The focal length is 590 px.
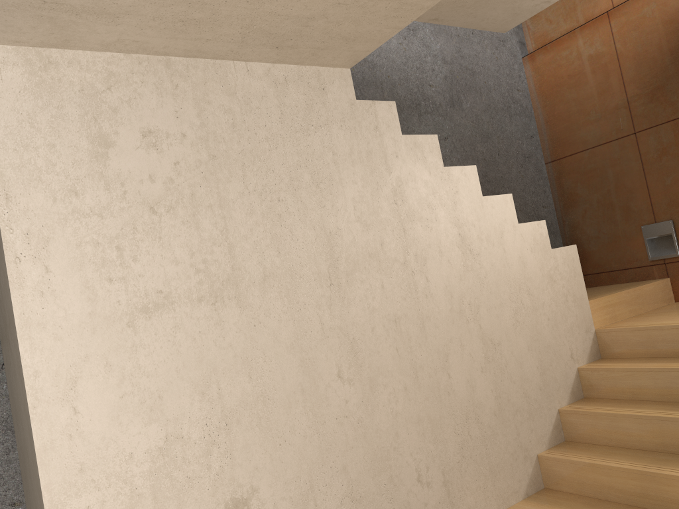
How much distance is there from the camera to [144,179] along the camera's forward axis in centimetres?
226

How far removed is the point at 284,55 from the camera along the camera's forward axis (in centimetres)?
260

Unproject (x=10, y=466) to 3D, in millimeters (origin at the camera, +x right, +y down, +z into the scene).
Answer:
(-1424, 921, 2549)

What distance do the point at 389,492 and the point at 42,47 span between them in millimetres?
2290

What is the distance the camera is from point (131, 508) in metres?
2.05

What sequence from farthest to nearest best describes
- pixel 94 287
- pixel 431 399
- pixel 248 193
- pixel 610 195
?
1. pixel 610 195
2. pixel 431 399
3. pixel 248 193
4. pixel 94 287

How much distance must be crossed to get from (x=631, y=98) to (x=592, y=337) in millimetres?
1869

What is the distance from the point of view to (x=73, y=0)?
1874 millimetres

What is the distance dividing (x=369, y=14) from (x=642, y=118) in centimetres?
279

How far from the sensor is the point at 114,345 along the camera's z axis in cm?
210

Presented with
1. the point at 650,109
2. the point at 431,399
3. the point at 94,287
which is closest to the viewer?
the point at 94,287

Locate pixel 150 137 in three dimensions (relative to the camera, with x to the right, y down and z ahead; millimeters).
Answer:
(-737, -457, 2297)

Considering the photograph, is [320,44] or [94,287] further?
[320,44]

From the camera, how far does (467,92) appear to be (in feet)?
14.9

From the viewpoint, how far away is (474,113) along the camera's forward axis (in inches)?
180

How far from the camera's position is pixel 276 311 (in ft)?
8.12

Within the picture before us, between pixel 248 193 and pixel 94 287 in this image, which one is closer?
pixel 94 287

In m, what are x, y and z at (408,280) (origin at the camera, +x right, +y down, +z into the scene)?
(0.34, 0.13, 2.90)

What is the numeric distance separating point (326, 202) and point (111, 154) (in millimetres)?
949

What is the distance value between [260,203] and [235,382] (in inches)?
29.6

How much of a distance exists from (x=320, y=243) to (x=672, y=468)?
1885 mm

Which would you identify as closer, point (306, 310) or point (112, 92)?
point (112, 92)

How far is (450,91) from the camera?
4452 millimetres
